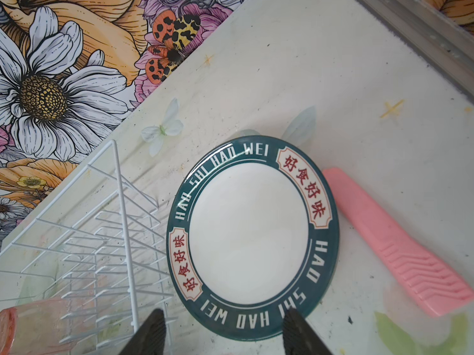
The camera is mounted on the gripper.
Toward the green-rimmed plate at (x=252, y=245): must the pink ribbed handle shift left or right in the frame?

left

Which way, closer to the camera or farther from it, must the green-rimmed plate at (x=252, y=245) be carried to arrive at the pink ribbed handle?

closer

